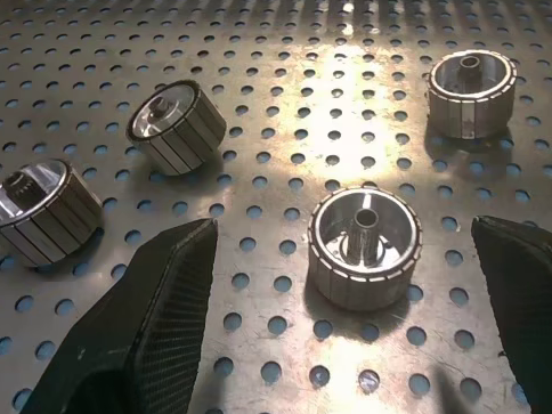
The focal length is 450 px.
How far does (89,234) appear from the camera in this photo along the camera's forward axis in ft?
0.584

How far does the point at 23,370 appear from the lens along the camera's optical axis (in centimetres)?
15.3

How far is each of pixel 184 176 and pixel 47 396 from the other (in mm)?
147

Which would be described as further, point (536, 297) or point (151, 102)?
point (151, 102)

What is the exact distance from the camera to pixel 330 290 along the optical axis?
151mm

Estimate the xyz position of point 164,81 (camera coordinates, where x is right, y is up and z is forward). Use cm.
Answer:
(-6.1, 6.9, 24.6)

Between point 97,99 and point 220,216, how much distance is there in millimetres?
109

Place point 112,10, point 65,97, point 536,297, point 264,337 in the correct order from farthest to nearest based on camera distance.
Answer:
1. point 112,10
2. point 65,97
3. point 264,337
4. point 536,297

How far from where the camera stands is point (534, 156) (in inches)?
7.55

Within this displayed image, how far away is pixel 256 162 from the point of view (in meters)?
0.203

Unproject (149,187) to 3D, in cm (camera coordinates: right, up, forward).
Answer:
(-5.5, 0.9, 19.9)

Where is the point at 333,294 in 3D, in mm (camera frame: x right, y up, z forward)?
(19, -29, 152)

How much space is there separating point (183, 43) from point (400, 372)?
21.7 centimetres

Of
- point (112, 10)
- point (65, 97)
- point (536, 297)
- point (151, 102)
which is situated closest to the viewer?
point (536, 297)

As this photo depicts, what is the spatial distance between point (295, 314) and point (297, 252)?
2.5 centimetres

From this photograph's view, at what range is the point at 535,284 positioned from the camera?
7.7 centimetres

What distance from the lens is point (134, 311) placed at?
69mm

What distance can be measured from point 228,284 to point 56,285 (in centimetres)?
6.6

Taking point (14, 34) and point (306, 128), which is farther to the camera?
point (14, 34)

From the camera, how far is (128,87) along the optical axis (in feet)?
0.811

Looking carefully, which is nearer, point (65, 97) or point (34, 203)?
point (34, 203)

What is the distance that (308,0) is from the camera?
28.6 cm

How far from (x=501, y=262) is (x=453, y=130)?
120 mm
